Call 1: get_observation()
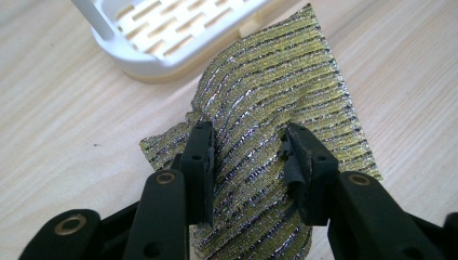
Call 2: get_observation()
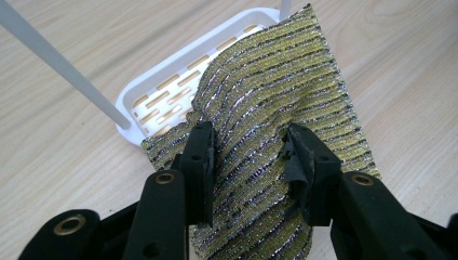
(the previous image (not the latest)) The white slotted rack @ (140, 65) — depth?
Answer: 13.4 centimeters
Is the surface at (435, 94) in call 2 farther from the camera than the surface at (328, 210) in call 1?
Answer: Yes
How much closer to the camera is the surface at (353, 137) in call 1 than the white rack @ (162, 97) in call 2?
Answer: 9.2 centimeters
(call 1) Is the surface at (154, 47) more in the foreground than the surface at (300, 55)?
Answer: No
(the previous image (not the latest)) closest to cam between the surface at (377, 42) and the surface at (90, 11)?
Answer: The surface at (90, 11)
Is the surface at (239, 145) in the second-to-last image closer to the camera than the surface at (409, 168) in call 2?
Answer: Yes
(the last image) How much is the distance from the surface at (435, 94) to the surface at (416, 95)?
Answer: 1.6 centimeters
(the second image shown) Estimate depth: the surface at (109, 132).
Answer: 19.7 centimeters
